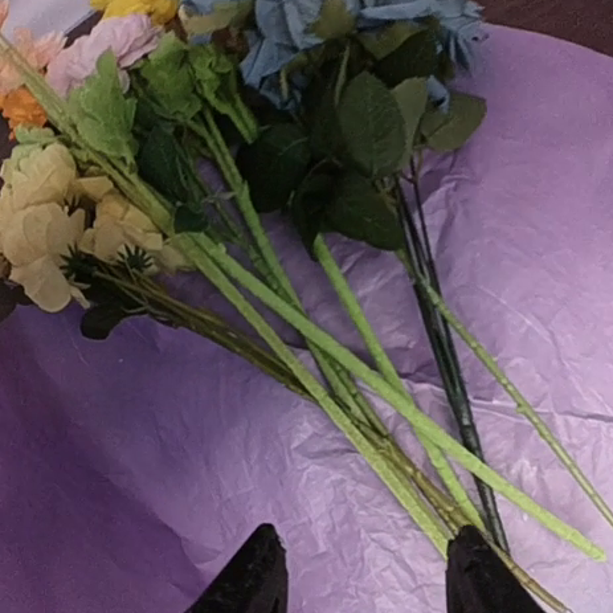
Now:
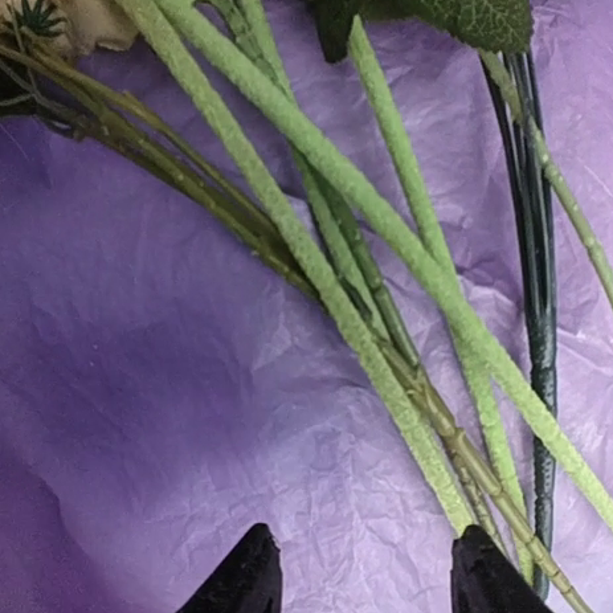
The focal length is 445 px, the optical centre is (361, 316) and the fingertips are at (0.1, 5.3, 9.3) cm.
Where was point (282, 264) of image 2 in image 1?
[297, 388]
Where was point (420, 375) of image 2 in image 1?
[386, 440]
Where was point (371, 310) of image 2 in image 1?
[351, 407]
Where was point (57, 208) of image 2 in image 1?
[166, 367]
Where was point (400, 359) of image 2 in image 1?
[372, 432]
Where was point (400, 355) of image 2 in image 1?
[373, 430]
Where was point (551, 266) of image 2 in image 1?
[455, 364]
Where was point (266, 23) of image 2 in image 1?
[270, 244]
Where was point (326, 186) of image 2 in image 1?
[317, 341]
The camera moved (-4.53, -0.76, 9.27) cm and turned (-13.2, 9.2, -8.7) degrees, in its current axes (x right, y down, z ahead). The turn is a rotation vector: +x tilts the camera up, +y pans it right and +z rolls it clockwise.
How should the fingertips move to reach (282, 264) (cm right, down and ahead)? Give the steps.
Same point in image 1: (297, 388)
Lens distortion: small
Corrected for the turn = (297, 388) rotated by (13.2, -9.2, 8.7) degrees = (220, 269)
Parallax in x = 220 - 282 = -62 px
Pixels from centre = 220 - 361 = -141 px
Depth = (focal length * move right - pixels from centre * move ahead) / parallax = (445 * (-4.53) - (-141) * 9.27) / (-62) = (-2015.85 - (-1307.07)) / (-62) = -708.78 / (-62) = 11.4 cm
Right of the camera = (x - centre x) * depth / focal length = (282 - 361) * 11.4 / 445 = -2.0 cm
Down from the camera = (y - centre y) * depth / focal length = (264 - 316) * 11.4 / 445 = -1.3 cm
Offset = (right, down, depth) - fingertips = (-2.0, -1.3, 11.4) - (0.1, 5.3, 9.3) = (-2.1, -6.6, 2.1) cm
Between the fingers? no
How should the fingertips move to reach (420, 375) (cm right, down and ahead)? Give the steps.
Same point in image 1: (386, 440)
Lens distortion: small
Corrected for the turn = (386, 440) rotated by (13.2, -9.2, 8.7) degrees = (304, 332)
Parallax in x = 304 - 420 = -116 px
Pixels from centre = 304 - 361 = -57 px
Depth = (focal length * move right - pixels from centre * move ahead) / parallax = (445 * (-4.53) - (-57) * 9.27) / (-116) = (-2015.85 - (-528.39)) / (-116) = -1487.46 / (-116) = 12.8 cm
Right of the camera = (x - centre x) * depth / focal length = (420 - 361) * 12.8 / 445 = 1.7 cm
Down from the camera = (y - centre y) * depth / focal length = (375 - 316) * 12.8 / 445 = 1.7 cm
Offset = (right, down, depth) - fingertips = (1.7, 1.7, 12.8) - (0.1, 5.3, 9.3) = (1.6, -3.6, 3.5) cm
Between the fingers? no
